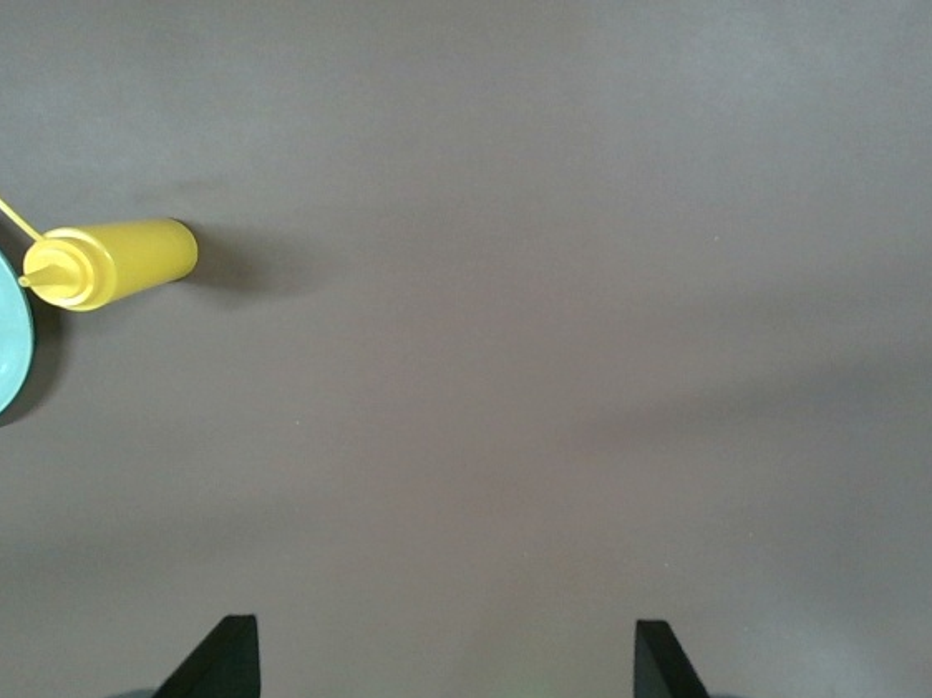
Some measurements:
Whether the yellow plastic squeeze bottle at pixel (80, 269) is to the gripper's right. No
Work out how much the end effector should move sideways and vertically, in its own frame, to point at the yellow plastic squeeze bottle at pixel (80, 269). Left: 22.1 cm, then up: 11.0 cm
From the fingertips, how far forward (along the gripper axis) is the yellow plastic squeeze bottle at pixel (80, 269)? 21.0 cm
